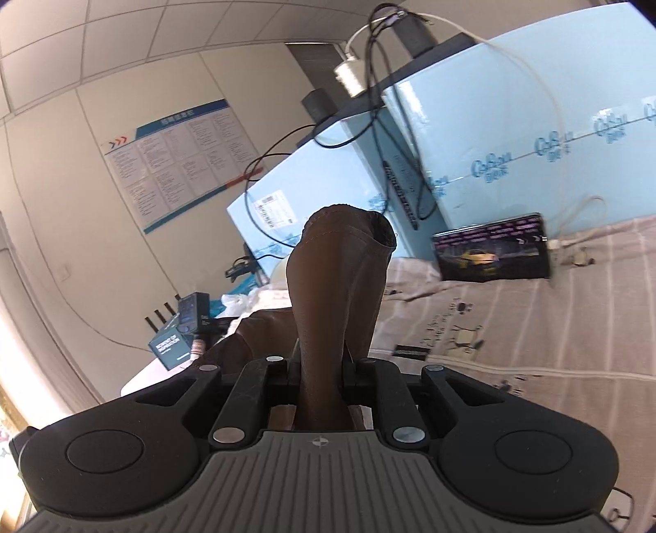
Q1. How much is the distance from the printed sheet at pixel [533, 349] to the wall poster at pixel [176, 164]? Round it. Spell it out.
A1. Two hundred twenty-four centimetres

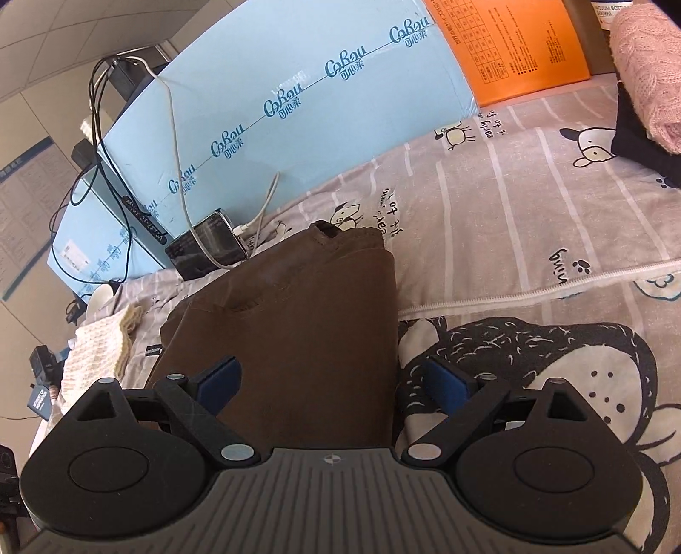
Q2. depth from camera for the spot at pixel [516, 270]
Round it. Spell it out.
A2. Sixteen centimetres

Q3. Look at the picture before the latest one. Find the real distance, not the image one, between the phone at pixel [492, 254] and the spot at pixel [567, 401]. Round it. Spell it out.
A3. Twenty centimetres

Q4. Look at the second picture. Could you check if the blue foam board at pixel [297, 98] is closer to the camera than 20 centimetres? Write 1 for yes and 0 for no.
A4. 0

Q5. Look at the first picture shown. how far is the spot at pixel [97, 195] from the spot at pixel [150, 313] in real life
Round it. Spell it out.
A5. Eighty-five centimetres

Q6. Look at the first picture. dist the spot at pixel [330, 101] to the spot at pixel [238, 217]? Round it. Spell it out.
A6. Thirty-six centimetres

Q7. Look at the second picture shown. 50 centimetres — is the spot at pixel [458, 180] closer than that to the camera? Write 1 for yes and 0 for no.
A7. 1

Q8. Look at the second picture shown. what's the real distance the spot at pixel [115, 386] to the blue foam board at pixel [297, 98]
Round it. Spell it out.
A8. Thirty-five centimetres

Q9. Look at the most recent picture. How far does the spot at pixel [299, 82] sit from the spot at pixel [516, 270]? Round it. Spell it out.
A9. Thirty centimetres

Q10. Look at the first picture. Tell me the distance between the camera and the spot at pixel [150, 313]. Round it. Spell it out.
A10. One hundred seventy centimetres

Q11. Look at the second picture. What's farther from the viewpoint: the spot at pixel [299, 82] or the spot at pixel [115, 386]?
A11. The spot at pixel [299, 82]

